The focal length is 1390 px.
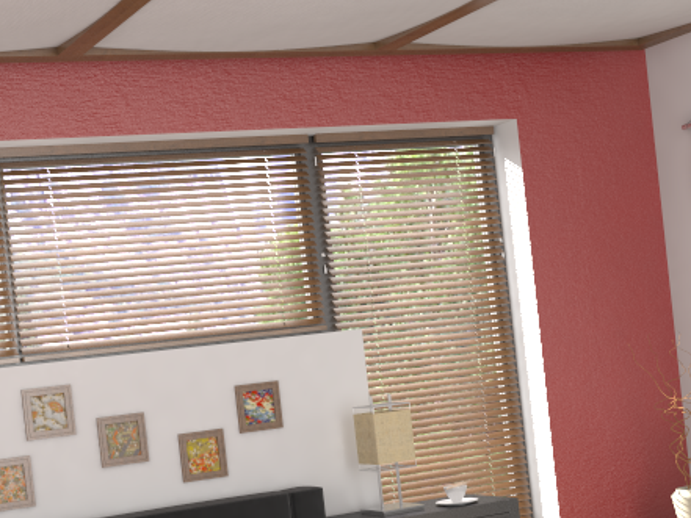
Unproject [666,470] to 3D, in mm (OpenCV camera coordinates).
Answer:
(1565, 1039, 6905)

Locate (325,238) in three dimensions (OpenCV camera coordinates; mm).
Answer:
(-95, -91, 6374)

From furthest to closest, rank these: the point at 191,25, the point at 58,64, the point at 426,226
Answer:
the point at 426,226
the point at 58,64
the point at 191,25

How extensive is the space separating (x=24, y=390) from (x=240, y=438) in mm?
950

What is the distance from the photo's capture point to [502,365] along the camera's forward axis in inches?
265

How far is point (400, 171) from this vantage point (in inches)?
261

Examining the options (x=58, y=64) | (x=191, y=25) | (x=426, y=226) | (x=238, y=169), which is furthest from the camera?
(x=426, y=226)

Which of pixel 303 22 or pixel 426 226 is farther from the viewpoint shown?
pixel 426 226

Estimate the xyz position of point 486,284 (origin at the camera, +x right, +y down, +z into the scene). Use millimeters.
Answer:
(674, 125, 6806)

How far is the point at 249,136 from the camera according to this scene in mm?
6192

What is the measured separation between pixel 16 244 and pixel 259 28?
4.63 ft

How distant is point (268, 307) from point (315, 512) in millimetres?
1008

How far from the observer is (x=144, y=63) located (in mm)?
5823

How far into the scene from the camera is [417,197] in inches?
260

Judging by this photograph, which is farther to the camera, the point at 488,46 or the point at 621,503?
the point at 621,503

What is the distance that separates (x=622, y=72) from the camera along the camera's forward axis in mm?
7018

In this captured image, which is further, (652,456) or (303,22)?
(652,456)

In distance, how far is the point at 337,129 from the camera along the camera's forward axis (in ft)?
20.7

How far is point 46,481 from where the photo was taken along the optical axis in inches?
209

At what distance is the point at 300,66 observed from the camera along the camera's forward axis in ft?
20.2

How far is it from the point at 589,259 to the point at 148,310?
7.20 feet

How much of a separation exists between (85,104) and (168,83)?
1.25 feet

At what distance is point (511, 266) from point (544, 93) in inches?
32.7
